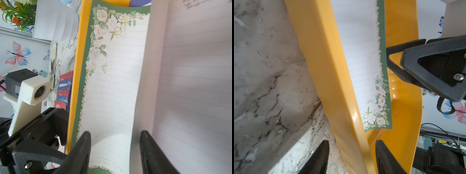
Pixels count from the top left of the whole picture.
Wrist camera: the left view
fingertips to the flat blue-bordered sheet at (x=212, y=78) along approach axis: 1.7 centimetres
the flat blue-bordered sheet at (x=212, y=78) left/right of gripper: Right
